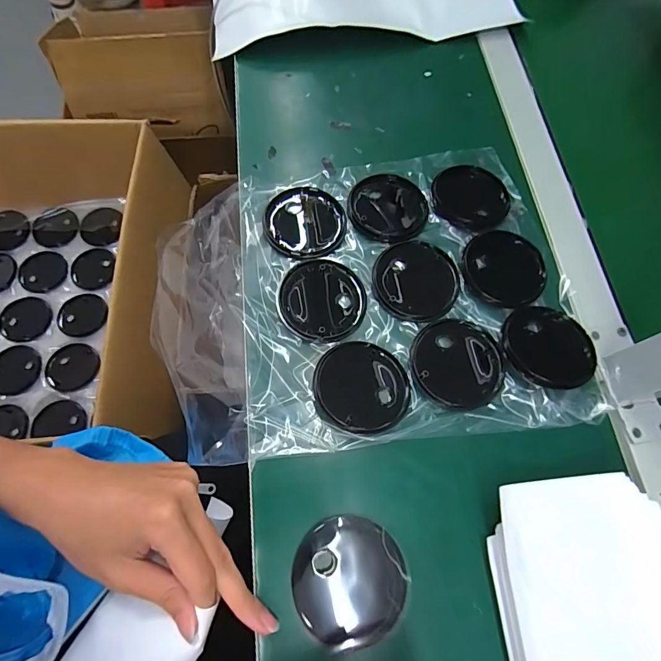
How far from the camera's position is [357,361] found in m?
0.331

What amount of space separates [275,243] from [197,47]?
68.7 centimetres

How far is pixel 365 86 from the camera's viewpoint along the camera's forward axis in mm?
461

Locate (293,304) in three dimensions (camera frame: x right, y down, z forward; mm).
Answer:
(-32, -23, 350)

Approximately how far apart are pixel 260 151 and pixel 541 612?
453 millimetres

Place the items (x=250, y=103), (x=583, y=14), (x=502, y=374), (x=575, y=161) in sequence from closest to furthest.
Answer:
(x=502, y=374) < (x=250, y=103) < (x=583, y=14) < (x=575, y=161)

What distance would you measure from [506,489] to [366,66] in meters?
0.470

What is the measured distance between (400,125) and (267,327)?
27.8cm

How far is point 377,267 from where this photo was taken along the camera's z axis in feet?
1.217

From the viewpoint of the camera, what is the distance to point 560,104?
2.321ft

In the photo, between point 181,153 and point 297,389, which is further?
point 181,153

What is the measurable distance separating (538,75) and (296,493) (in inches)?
30.04

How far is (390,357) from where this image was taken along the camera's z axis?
33.7cm

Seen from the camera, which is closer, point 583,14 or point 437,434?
point 437,434

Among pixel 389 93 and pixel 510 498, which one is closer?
pixel 510 498

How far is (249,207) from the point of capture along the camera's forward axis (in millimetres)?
375

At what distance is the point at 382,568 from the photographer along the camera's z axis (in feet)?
0.951

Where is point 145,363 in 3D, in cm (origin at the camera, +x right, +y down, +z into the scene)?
(-24.4, 4.4, 53.0)

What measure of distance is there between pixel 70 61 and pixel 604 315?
3.506ft

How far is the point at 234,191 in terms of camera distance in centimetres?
39.1

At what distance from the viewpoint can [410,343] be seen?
13.65 inches

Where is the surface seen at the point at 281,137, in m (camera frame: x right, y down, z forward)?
(-0.052, -0.205, 0.428)

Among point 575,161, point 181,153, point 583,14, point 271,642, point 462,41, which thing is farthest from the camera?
point 181,153
